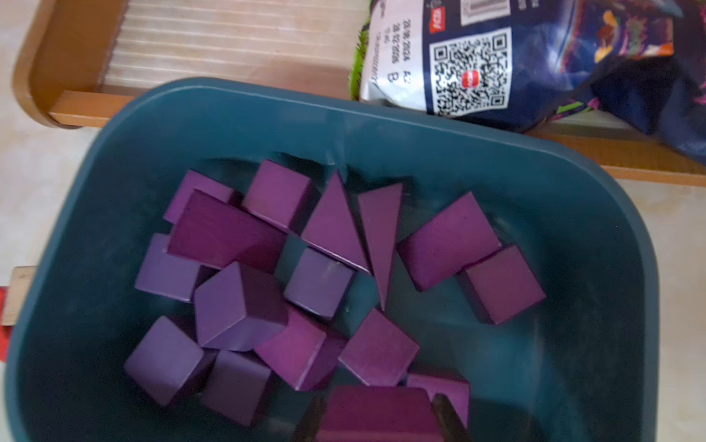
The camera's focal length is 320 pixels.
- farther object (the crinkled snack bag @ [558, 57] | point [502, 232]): point [502, 232]
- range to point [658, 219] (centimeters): 18
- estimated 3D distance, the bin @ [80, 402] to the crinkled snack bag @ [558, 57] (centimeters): 25
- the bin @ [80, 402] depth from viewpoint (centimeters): 15
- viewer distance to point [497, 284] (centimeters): 15
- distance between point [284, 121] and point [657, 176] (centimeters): 20
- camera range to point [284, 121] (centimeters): 16
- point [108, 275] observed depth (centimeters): 17
